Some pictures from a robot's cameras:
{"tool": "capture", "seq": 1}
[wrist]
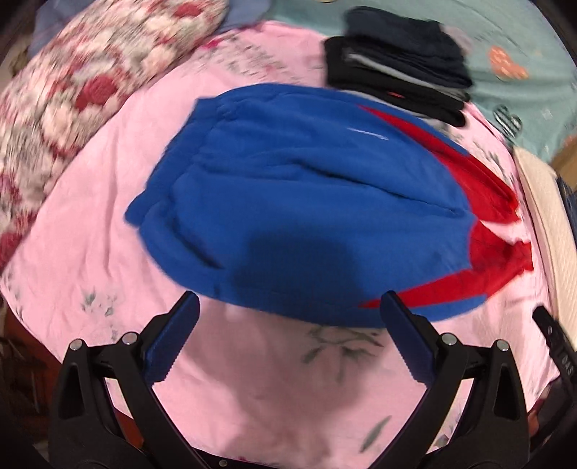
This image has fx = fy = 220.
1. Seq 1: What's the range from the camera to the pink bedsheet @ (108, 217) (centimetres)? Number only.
17.8
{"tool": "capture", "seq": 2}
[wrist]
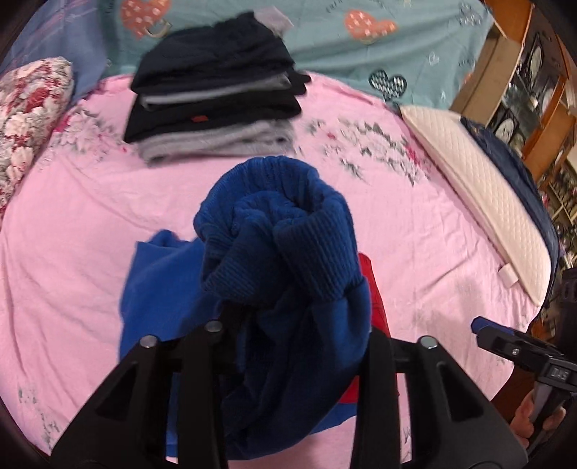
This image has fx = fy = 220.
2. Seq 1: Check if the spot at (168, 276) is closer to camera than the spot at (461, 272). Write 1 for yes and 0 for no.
1
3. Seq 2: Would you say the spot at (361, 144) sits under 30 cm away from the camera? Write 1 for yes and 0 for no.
0
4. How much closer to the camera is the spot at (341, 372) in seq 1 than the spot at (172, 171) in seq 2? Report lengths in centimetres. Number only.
13.8
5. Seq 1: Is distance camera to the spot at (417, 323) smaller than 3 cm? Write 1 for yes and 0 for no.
0
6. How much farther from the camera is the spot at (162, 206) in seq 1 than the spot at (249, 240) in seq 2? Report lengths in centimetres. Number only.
9.1
